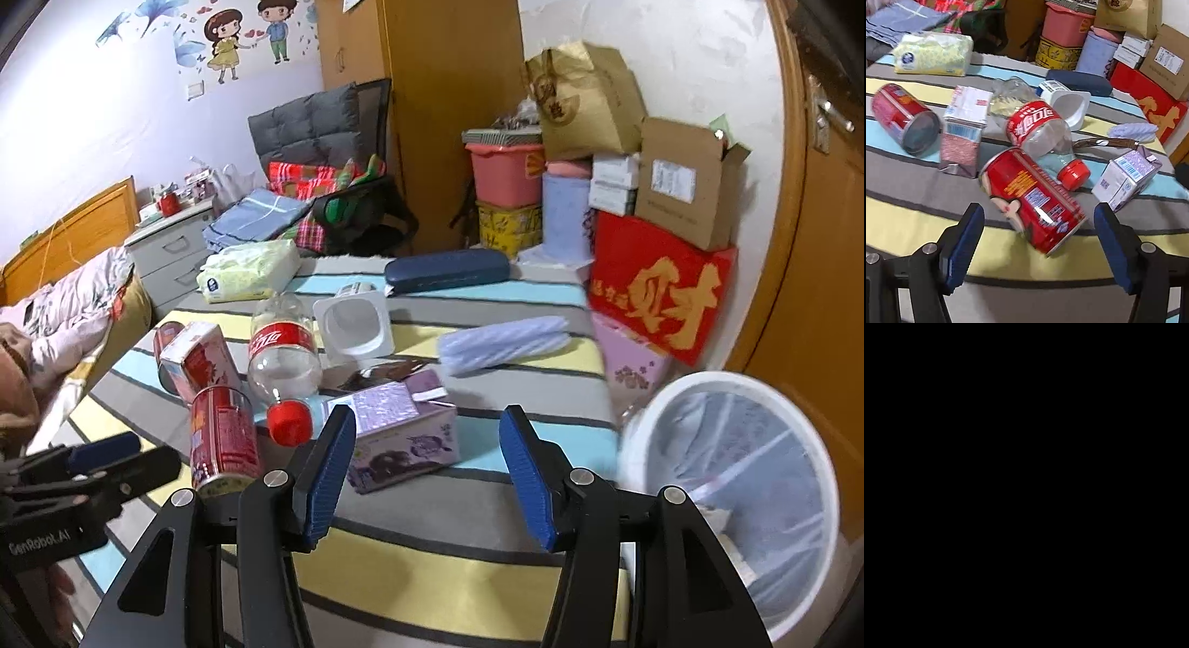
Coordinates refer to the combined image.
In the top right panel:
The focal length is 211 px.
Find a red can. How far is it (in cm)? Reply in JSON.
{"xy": [1032, 202], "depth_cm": 14.2}
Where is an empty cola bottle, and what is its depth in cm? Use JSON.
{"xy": [1040, 137], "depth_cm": 19.6}
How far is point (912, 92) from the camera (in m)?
0.259
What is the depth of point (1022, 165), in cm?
15.8
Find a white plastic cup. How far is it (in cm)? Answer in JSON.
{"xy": [1070, 106], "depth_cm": 27.1}
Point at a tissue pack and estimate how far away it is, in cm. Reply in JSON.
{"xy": [934, 54], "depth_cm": 27.4}
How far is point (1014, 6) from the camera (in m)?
0.794
